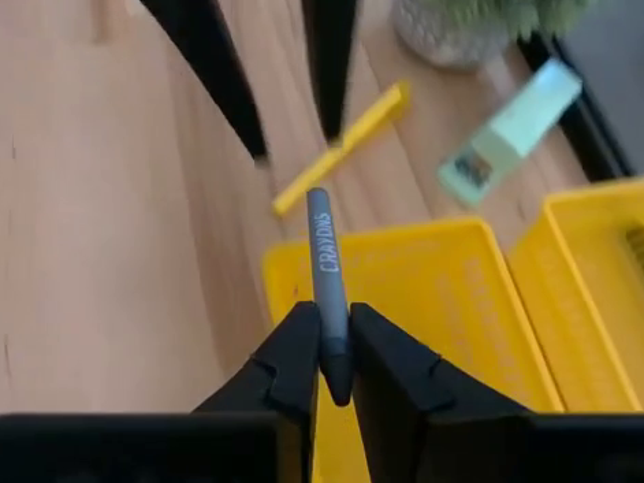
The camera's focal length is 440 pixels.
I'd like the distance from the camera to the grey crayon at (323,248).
11.5 cm
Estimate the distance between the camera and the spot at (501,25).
27.3 cm
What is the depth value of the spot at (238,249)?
24.7 cm
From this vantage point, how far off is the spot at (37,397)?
19.7 cm
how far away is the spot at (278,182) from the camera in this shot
26.8 cm
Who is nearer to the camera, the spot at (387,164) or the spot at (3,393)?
The spot at (3,393)
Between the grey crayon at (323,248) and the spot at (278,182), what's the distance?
15.9 cm
